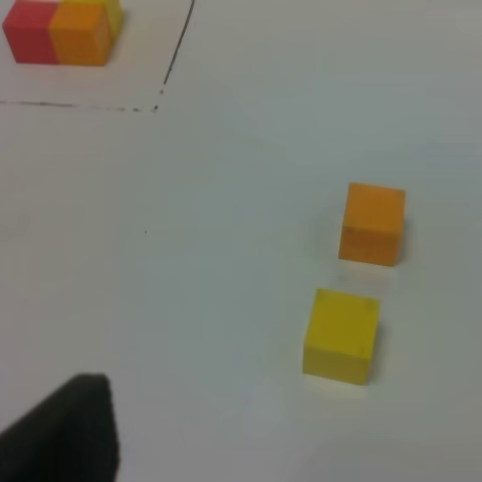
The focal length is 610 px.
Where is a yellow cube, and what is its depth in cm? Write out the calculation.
Position in the image: (342, 326)
Opposite edges: (332, 378), (349, 294)
Size in the image = sqrt((349 - 332)^2 + (378 - 294)^2) = 86 px
True size ≈ 5.3 cm
Depth = focal length * true size / size in the image = 610 * 5.3 / 86 = 37.6 cm
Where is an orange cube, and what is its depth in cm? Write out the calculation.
Position in the image: (374, 216)
Opposite edges: (368, 262), (379, 187)
Size in the image = sqrt((379 - 368)^2 + (262 - 187)^2) = 76 px
True size ≈ 5.4 cm
Depth = focal length * true size / size in the image = 610 * 5.4 / 76 = 43.3 cm
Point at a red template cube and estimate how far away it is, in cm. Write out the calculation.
Position in the image: (26, 25)
Opposite edges: (5, 32), (48, 32)
Size in the image = 48 - 5 = 43 px
True size ≈ 4.1 cm
Depth = focal length * true size / size in the image = 610 * 4.1 / 43 = 58.2 cm
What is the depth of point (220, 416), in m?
0.37
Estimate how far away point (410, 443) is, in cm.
36.0
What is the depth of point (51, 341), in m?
0.40
